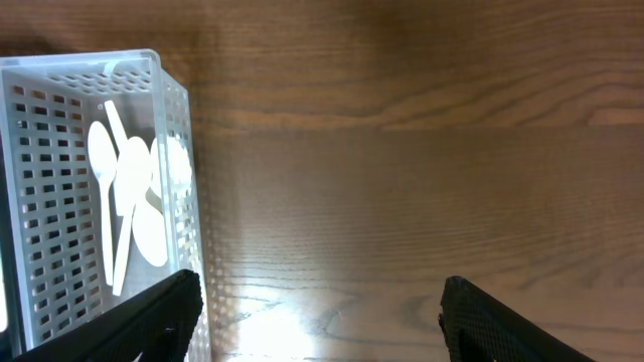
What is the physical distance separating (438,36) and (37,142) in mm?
386

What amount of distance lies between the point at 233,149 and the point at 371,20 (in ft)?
0.64

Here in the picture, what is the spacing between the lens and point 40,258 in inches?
10.58

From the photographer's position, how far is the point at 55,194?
0.29 meters

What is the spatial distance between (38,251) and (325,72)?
0.30 m

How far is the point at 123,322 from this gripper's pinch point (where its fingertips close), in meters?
0.05

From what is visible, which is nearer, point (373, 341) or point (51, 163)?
point (51, 163)

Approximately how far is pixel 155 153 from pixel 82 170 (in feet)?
0.24

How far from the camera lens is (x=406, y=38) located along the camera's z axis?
339mm

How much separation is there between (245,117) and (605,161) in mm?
390

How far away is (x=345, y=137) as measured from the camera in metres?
0.34

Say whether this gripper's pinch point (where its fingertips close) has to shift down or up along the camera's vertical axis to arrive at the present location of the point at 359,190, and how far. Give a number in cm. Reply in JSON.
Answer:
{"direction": "up", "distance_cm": 2.3}

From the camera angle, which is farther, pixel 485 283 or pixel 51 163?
pixel 485 283

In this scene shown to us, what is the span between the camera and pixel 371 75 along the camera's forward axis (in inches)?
13.40

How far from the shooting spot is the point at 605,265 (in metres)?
0.36

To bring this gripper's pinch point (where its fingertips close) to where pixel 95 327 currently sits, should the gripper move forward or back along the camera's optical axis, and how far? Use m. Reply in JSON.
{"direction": "back", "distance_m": 0.035}

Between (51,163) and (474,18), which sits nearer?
(51,163)

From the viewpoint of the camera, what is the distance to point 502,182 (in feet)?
1.15

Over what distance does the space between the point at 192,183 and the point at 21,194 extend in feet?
0.43

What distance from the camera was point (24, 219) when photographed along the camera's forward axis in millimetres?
256

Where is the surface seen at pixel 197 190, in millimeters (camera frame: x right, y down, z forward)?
(-127, 12, 343)

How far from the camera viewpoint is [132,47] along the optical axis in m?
0.33

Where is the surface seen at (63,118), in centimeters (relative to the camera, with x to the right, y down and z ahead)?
(-23.8, -5.7, 30.2)

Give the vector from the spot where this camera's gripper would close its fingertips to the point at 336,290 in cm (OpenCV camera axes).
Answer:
(1.9, 8.4, 25.7)

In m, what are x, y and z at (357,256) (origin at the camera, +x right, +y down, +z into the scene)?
(0.042, 0.083, 0.351)
